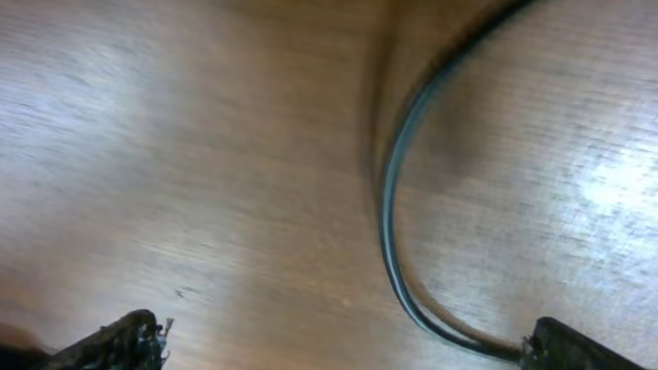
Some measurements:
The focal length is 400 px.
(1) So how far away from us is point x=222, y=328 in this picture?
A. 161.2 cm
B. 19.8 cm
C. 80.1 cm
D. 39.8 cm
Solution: B.
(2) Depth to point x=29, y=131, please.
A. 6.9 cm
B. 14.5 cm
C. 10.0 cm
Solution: B.
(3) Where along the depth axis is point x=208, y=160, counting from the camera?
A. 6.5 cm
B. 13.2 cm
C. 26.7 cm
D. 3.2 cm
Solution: B.
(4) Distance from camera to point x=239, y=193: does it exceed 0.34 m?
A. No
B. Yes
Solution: A.
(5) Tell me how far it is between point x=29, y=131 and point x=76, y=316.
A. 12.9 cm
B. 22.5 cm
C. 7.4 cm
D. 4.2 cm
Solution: A.
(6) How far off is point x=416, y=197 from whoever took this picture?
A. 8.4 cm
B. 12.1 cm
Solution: B.
